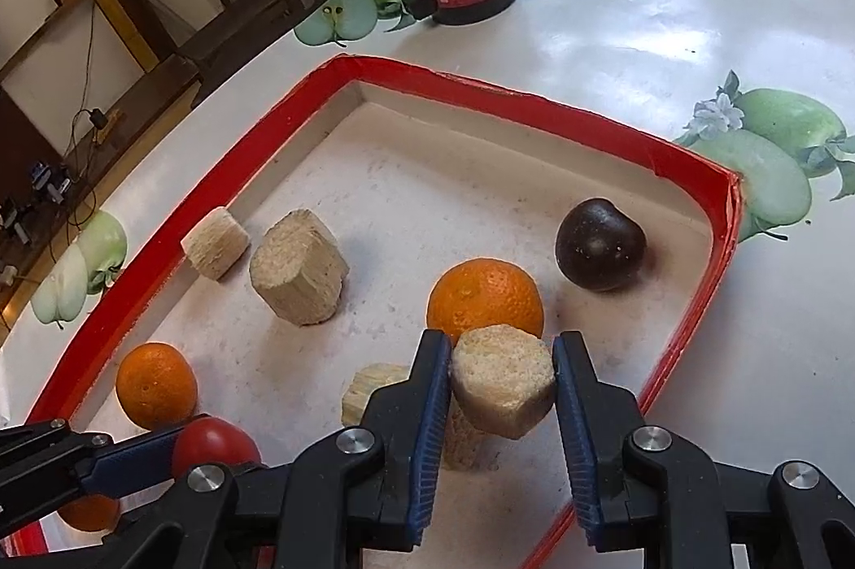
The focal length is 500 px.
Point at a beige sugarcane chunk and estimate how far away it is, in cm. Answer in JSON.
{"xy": [503, 377], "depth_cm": 10.7}
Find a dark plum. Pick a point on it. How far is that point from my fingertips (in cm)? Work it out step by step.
Where the fingertips would meet: at (501, 354), depth ≈ 12.9 cm
Dark plum: at (599, 247), depth ≈ 14.5 cm
Forward = object depth − fingertip depth = 14.5 − 12.9 = 1.6 cm
Right of the fingertips ≈ 2.9 cm
Down from the fingertips ≈ -2.8 cm
Straight-line distance = √(forward² + right² + down²) = √(1.6² + 2.9² + (-2.8)²) = 4.3 cm
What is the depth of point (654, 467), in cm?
7.3
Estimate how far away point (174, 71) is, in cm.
149.7
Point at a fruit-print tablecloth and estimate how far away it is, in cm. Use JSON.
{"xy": [811, 308], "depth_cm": 13.5}
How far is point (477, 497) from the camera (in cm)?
12.8
